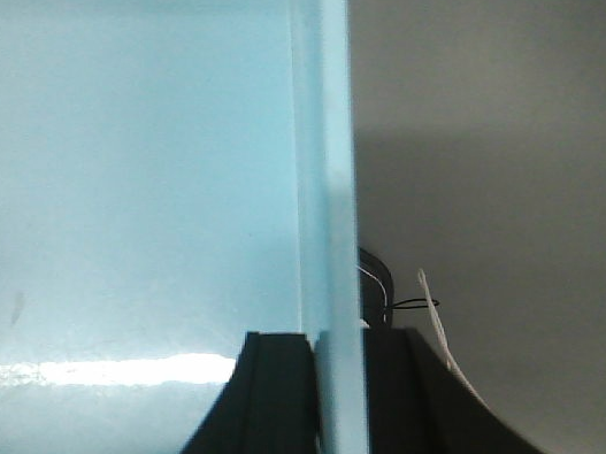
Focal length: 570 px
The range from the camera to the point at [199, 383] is 182 mm.
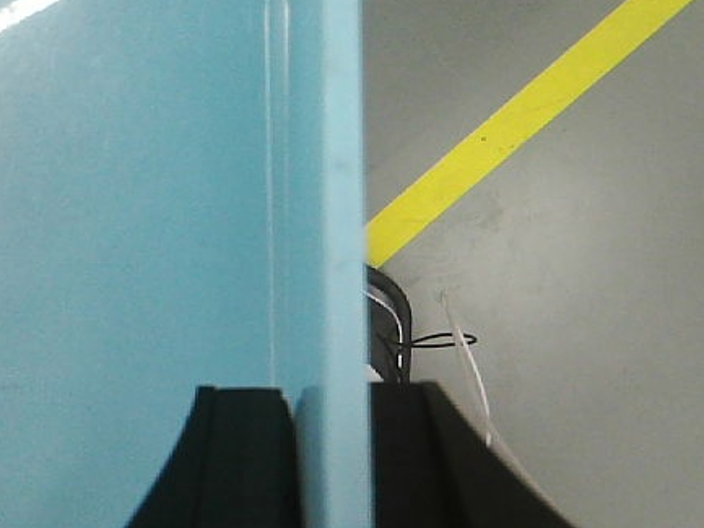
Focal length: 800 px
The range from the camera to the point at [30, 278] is 173 mm.
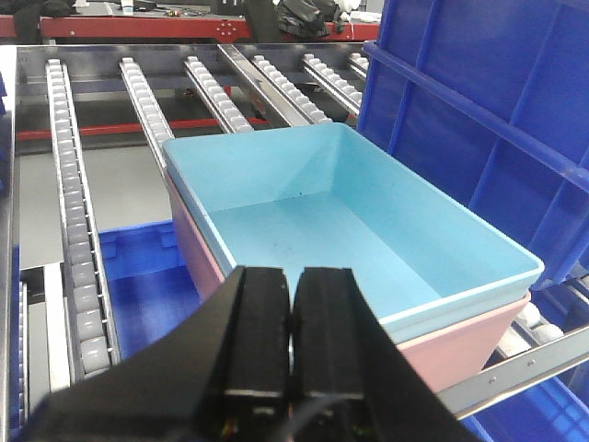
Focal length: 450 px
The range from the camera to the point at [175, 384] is 66 mm.
